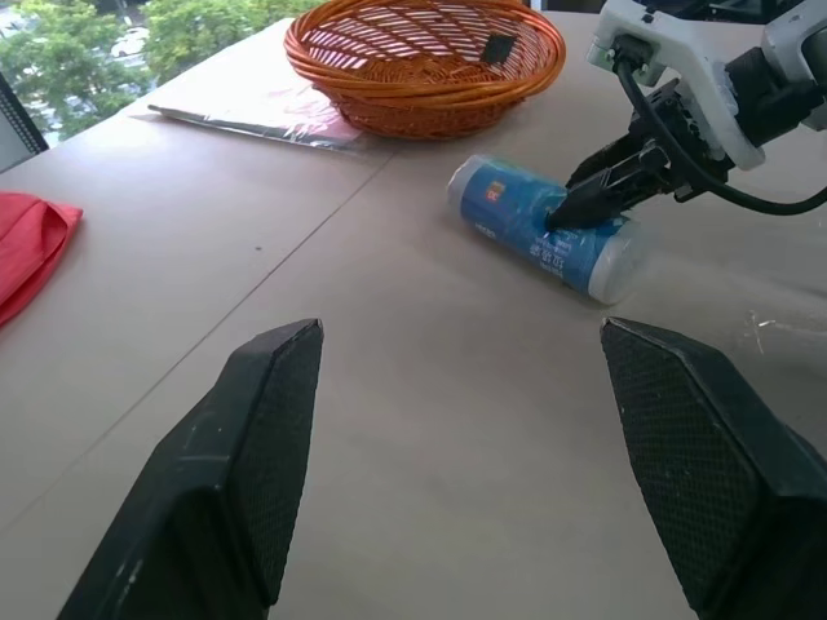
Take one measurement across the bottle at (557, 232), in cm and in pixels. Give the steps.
Actual size ≈ 14.4 cm
Endpoints: (451, 179), (639, 273)
Size in pixels = sqrt((639 - 451)^2 + (273 - 179)^2) = 210 px
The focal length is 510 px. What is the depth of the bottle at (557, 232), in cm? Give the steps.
Distance = focal length * actual size / size in pixels = 510 * 14.4 / 210 = 35.0 cm
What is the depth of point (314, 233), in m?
0.403
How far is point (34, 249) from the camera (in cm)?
39.6
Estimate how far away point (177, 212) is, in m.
0.442
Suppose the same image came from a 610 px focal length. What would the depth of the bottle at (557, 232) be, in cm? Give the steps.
Distance = focal length * actual size / size in pixels = 610 * 14.4 / 210 = 41.8 cm
